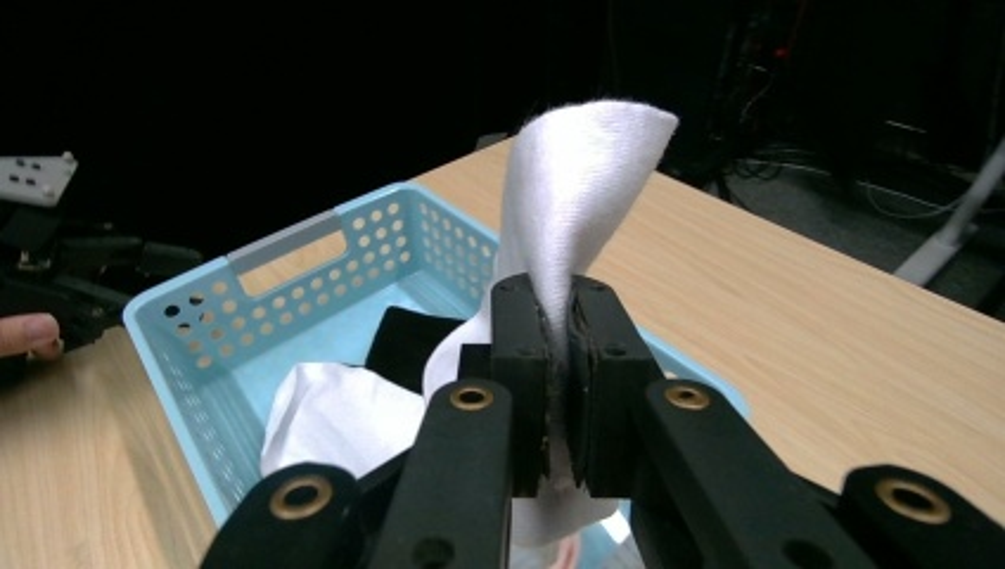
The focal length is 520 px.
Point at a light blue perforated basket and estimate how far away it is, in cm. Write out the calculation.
Location: (221, 337)
Endpoints: (169, 418), (434, 196)
Apparent size = sqrt((434 - 169)**2 + (418 - 196)**2) = 346 px
Real size ~ 21.9 cm
Distance from the camera = focal length * real size / apparent size = 520 * 21.9 / 346 = 32.9 cm
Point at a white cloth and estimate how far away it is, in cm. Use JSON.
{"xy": [589, 148], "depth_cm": 10.0}
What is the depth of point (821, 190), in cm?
163.7
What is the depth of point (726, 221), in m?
0.488
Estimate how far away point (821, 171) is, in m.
1.696
